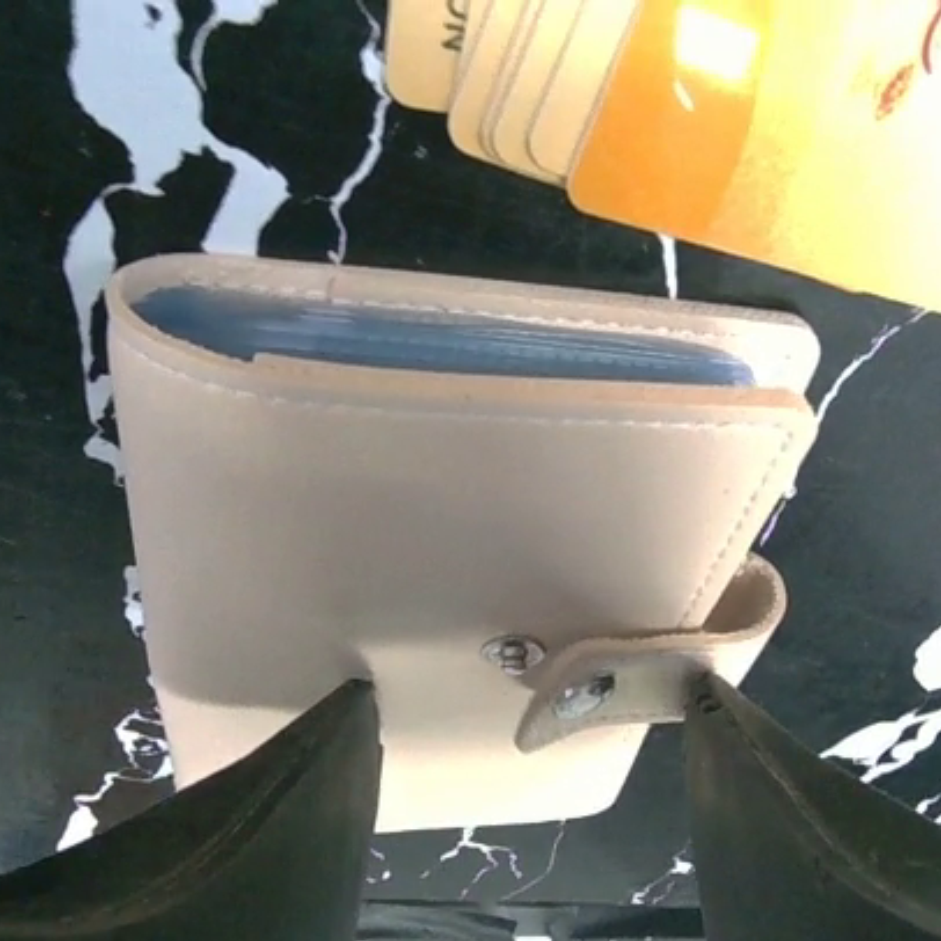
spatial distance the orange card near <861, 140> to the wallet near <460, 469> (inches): 2.1
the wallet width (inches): 3.5
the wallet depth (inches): 4.4
